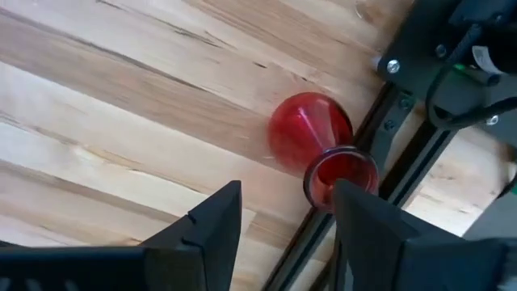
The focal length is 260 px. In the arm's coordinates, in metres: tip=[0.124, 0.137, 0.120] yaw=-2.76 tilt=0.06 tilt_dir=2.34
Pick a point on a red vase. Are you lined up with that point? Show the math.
Red vase: pixel (309, 129)
Where the gripper would land: (273, 105)
Gap right in the image ≈ 0.025 m
Gap up in the image ≈ -0.007 m
Image right, in the arm's axes = (cos(yaw), sin(yaw)) = (cos(-2.76), sin(-2.76)) = (-0.928, -0.372)
Image up, in the arm's axes = (-sin(yaw), cos(yaw)) = (0.372, -0.928)
Move = gap right * image right + gap up * image up = 0.025 * (-0.928, -0.372) + (-0.007) * (0.372, -0.928) = (-0.026, -0.003) m
Goal = tip + move = (0.124, 0.137) + (-0.026, -0.003) = (0.098, 0.134) m
Distance to move = sqrt((-0.026)^2 + (-0.003)^2) = 0.026 m
Lined up (within 0.02 m)? 0.026 >= 0.02, so no
